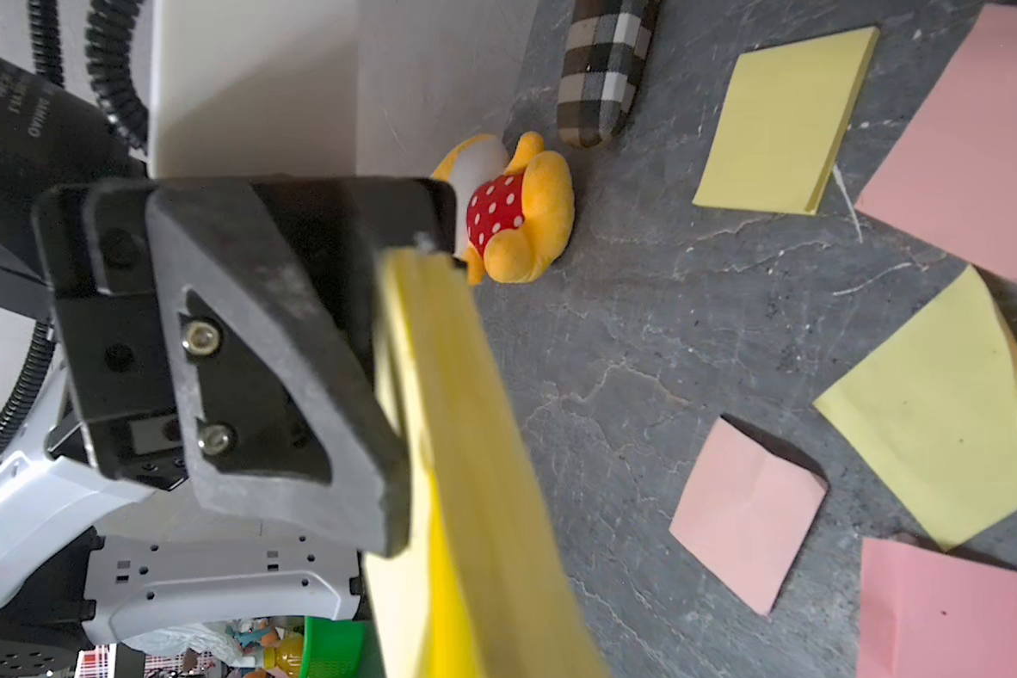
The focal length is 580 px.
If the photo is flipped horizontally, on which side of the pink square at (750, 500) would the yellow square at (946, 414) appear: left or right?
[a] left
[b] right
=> a
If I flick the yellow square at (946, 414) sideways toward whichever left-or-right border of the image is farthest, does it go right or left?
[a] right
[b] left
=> b
